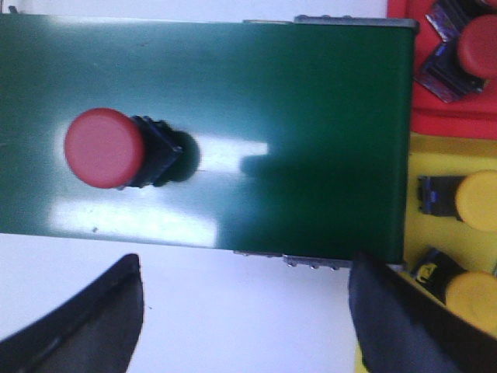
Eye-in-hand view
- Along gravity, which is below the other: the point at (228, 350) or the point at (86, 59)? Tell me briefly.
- The one that's lower is the point at (228, 350).
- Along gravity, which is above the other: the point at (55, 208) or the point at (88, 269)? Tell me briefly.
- The one that's higher is the point at (55, 208).
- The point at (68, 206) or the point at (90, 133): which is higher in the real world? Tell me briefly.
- The one that's higher is the point at (90, 133).
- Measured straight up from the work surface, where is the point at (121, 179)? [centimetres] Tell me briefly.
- Relative to the work surface, the height of the point at (121, 179) is 13.1 centimeters.
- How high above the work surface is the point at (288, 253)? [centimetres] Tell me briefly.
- Measured up from the work surface, the point at (288, 253) is at 6.9 centimeters.
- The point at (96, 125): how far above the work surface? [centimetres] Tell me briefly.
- Measured up from the work surface, the point at (96, 125) is at 13.3 centimeters.
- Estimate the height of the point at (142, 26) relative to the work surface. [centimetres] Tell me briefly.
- Relative to the work surface, the height of the point at (142, 26) is 6.9 centimeters.
